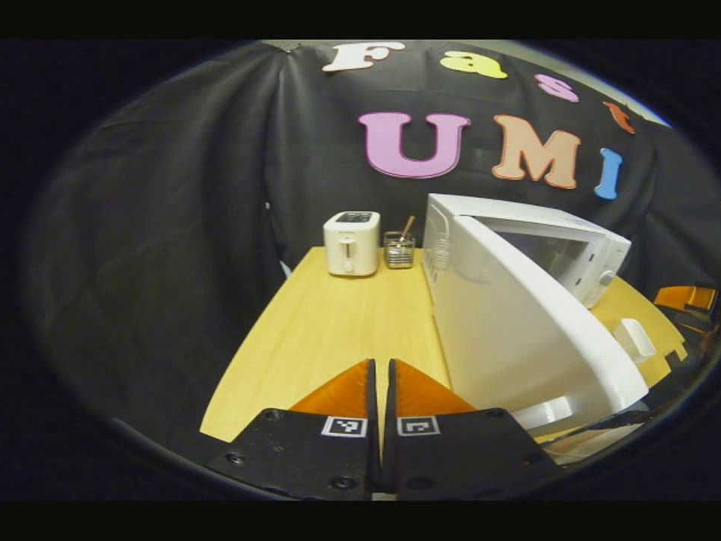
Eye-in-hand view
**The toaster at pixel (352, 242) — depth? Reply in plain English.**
Close to 54.0 cm.

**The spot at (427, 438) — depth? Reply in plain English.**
5.8 cm from the camera.

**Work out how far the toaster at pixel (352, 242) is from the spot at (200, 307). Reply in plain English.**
Around 43.0 cm.

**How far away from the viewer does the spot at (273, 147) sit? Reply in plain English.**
Somewhere near 63.5 cm.

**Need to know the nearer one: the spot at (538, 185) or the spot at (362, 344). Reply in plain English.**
Closer: the spot at (362, 344)

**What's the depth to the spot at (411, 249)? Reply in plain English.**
That's 65.1 cm.

